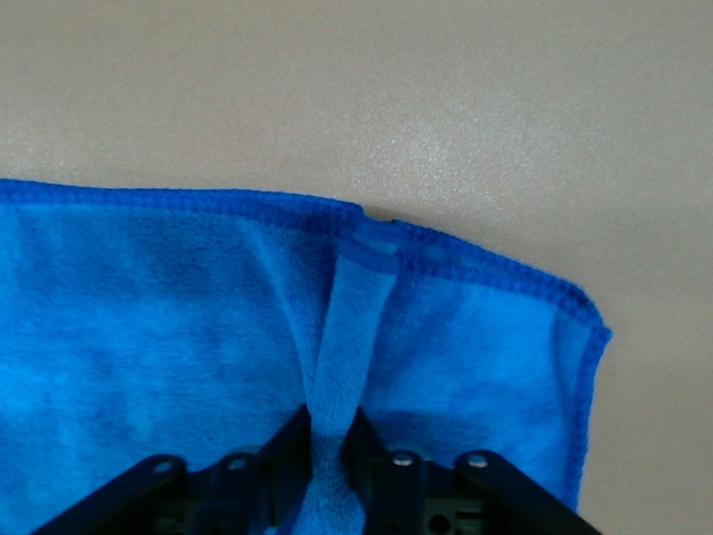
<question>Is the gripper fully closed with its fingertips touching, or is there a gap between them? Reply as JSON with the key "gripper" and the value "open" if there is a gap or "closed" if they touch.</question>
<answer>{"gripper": "open"}</answer>
<question>How far away does the cloth at (340, 368) sit from the point where this was shot? Tell me briefly.</question>
<answer>The depth is 13.3 cm.</answer>
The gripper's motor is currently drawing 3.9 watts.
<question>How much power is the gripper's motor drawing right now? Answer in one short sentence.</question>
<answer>The gripper's motor is drawing 3.9 watts.</answer>
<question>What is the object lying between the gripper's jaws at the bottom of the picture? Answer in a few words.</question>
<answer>A blue cloth</answer>
<question>What depth would a depth sensor at the camera report for the spot at (474, 161)? Tell me briefly.</question>
<answer>Looks like 13.8 cm.</answer>
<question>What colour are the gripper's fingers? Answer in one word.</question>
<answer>Black</answer>
